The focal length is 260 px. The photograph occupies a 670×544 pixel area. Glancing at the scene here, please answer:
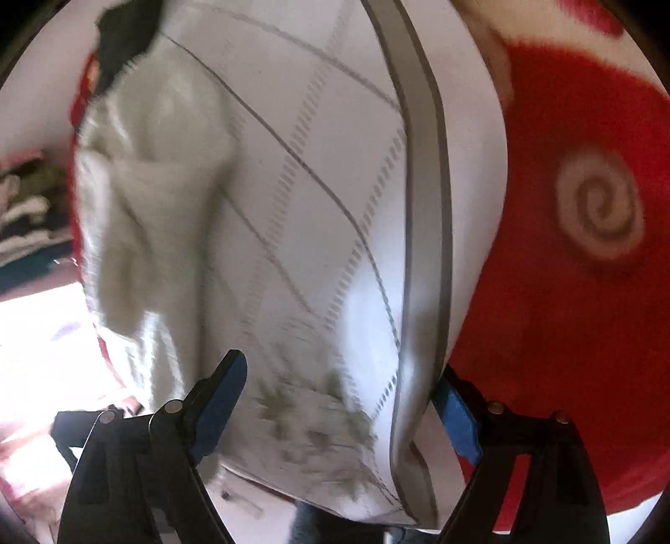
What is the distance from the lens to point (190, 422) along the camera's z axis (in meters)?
0.06

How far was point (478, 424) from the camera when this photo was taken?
0.197 feet

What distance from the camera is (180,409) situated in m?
0.06

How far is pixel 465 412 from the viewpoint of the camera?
67 millimetres

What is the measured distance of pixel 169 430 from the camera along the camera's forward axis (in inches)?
2.11
